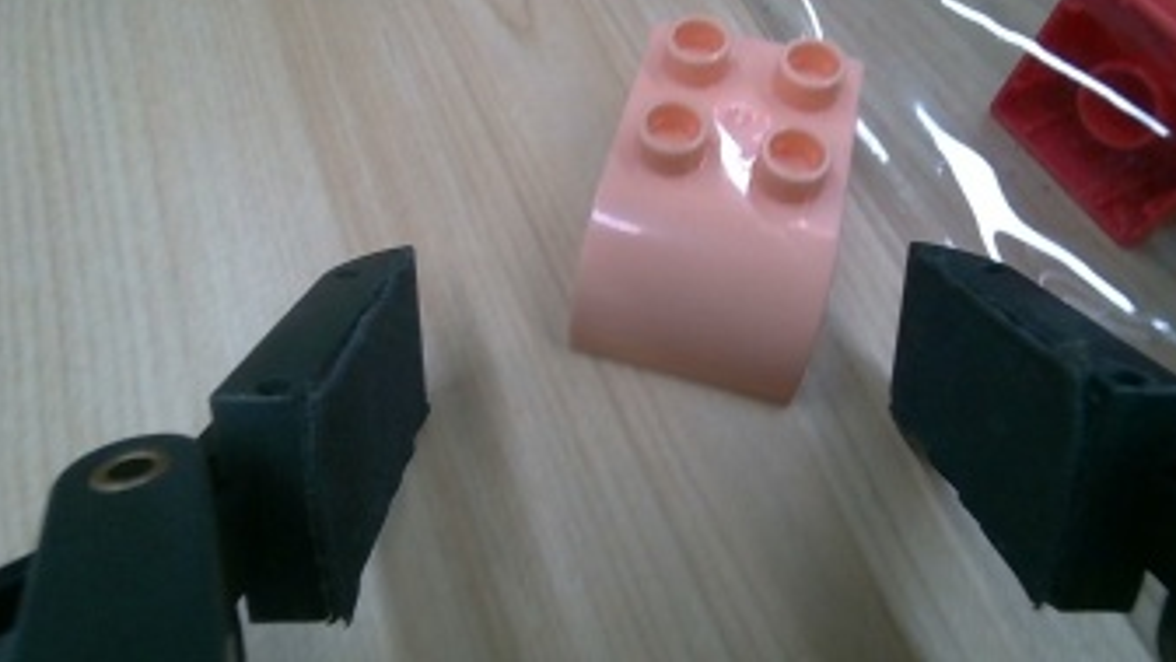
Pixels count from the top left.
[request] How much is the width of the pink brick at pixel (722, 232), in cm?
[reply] about 3.1 cm
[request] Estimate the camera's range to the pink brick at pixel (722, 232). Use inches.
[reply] about 3.7 in
